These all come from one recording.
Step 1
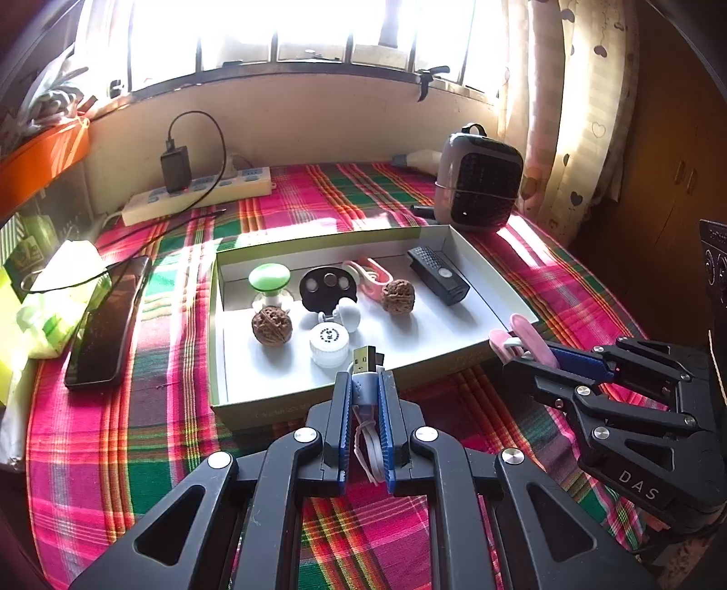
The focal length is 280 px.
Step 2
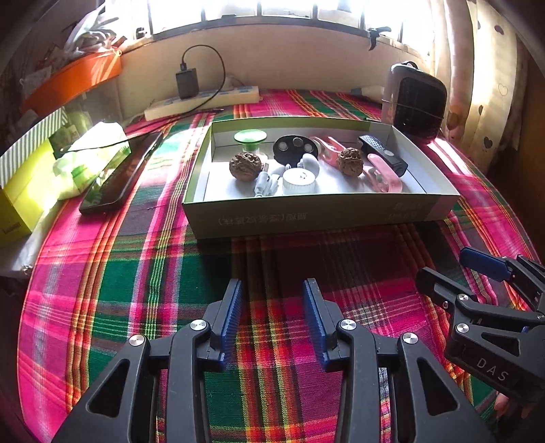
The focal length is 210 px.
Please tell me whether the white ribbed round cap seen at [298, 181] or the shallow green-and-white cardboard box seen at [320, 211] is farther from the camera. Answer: The white ribbed round cap
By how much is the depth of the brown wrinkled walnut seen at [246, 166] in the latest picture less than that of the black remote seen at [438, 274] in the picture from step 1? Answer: 6.7 cm
